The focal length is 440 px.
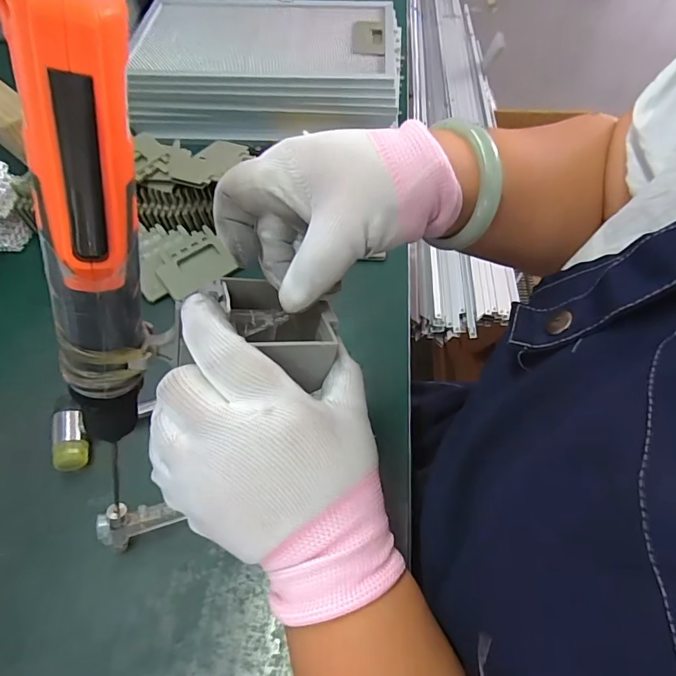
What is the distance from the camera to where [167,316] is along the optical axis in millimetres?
460

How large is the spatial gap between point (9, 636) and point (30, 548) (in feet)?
0.18

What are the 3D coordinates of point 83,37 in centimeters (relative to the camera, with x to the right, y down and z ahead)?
(-7.5, -9.0, 14.0)

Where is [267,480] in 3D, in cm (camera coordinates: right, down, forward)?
(-2.8, 5.9, 18.5)

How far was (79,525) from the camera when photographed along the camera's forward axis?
0.36m

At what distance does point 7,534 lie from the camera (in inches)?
14.23

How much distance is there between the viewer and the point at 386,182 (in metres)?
0.21

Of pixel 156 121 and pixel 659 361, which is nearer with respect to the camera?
pixel 659 361

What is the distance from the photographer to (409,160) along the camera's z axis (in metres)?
0.21

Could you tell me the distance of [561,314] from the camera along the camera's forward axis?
8.48 inches

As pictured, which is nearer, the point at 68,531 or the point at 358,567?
the point at 358,567

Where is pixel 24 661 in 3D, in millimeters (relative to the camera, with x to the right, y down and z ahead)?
(-209, 219, 312)

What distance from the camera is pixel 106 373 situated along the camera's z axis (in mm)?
218

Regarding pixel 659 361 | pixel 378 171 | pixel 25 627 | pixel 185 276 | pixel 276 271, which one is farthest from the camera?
pixel 185 276

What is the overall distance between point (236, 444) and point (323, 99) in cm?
49.0

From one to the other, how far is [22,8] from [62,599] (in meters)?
0.36

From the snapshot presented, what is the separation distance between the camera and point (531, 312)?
0.23m

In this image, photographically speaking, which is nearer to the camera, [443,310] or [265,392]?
[265,392]

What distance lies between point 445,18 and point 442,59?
12.2 cm

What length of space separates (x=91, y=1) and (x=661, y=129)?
0.26 metres

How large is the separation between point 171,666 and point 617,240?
0.38 metres

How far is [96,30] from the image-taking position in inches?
5.59

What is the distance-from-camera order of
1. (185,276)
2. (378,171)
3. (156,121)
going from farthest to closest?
(156,121) > (185,276) > (378,171)
